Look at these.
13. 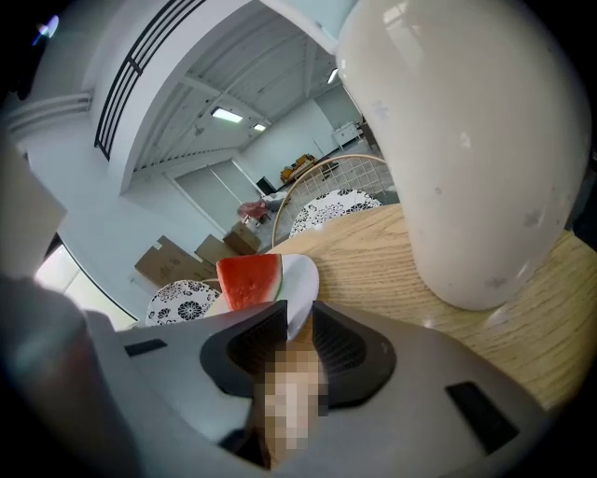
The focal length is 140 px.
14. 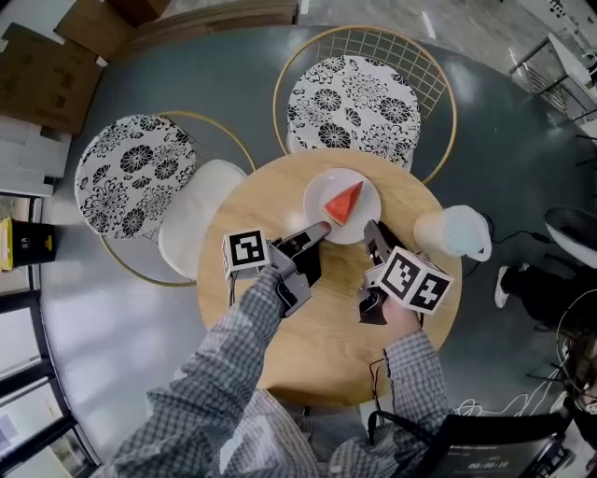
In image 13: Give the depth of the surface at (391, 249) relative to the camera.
0.4 feet
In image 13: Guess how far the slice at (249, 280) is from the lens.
0.4 feet
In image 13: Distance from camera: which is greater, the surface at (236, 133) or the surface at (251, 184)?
The surface at (251, 184)
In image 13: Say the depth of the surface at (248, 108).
9.0 feet
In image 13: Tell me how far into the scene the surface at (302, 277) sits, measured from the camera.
0.5 feet
